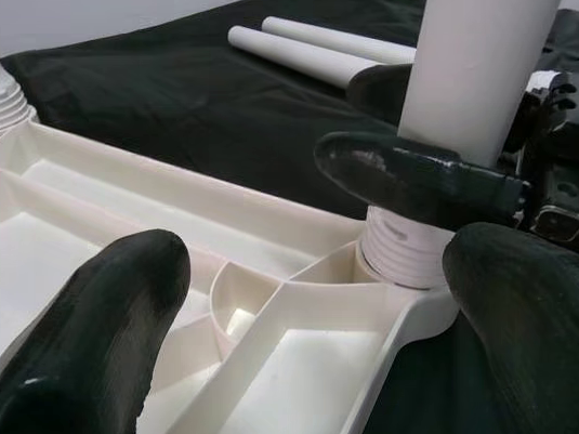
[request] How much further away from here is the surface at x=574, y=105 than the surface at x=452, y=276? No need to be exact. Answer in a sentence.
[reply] It's 5 cm deeper.
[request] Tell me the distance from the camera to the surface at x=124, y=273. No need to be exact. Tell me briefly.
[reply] Roughly 7 cm.
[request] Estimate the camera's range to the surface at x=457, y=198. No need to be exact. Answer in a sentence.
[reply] It's about 14 cm away.
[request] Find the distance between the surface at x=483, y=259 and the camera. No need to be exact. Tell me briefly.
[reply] Around 9 cm.
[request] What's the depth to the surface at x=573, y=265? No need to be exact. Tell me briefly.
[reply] Somewhere near 7 cm.
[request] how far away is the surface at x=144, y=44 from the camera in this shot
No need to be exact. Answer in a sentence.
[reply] It's about 55 cm away.
